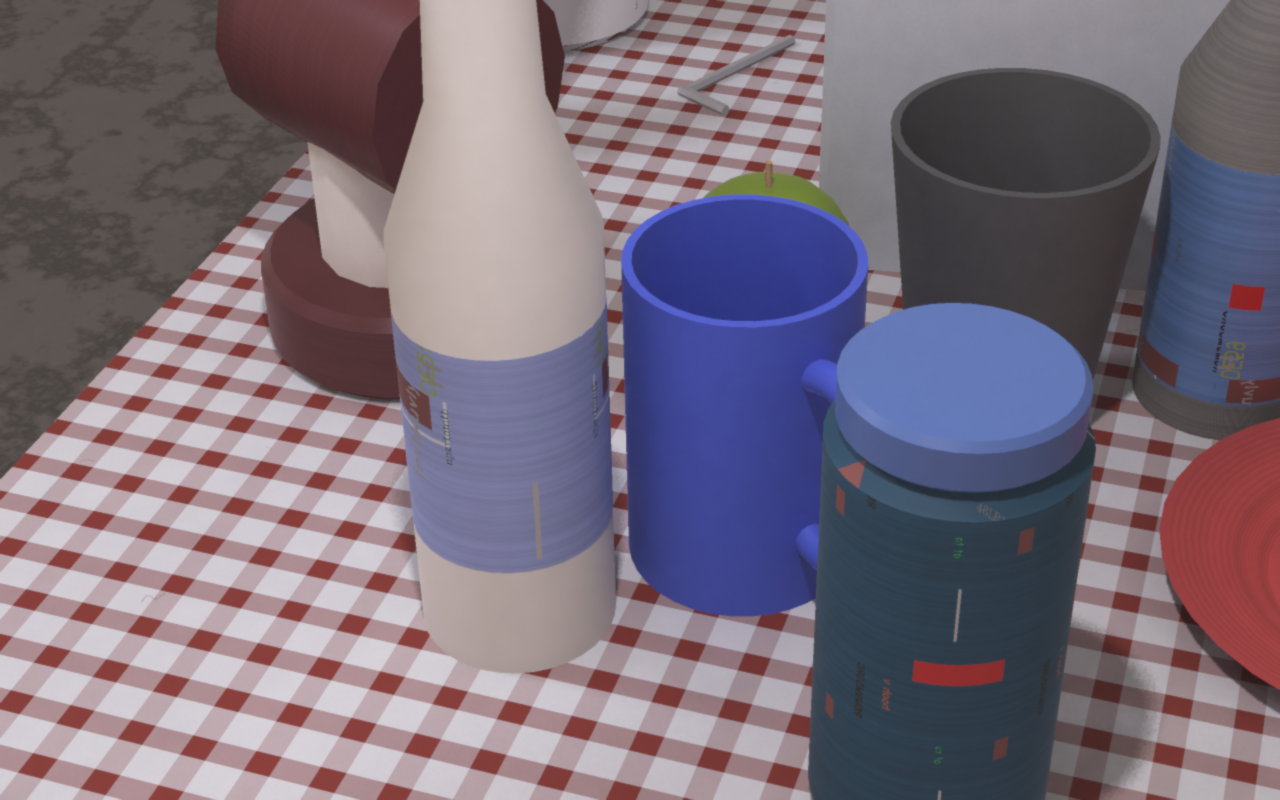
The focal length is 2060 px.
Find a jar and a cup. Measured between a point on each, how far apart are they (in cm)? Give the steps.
Jar: at (947, 556), depth: about 48.2 cm
Cup: at (1021, 233), depth: about 62.8 cm
Offset across the image: about 9.8 cm
Depth offset = 62.8 - 48.2 = 14.6 cm
Total distance = sqrt(offset across the image^2 + depth offset^2) = sqrt(9.8^2 + 14.6^2) = 17.6 cm
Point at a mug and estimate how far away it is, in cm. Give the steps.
Pixel: (733, 394)
Opposite edges: (744, 195), (744, 615)
Size in pixels = 615 - 195 = 420 px
Actual size: about 12.9 cm
Distance from the camera = focal length * actual size / size in pixels = 2060 * 12.9 / 420 = 63.3 cm
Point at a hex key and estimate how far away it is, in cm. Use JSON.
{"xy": [727, 72], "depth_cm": 92.0}
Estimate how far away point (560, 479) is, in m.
0.579
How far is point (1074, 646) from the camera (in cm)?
62.3
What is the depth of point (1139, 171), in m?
0.630
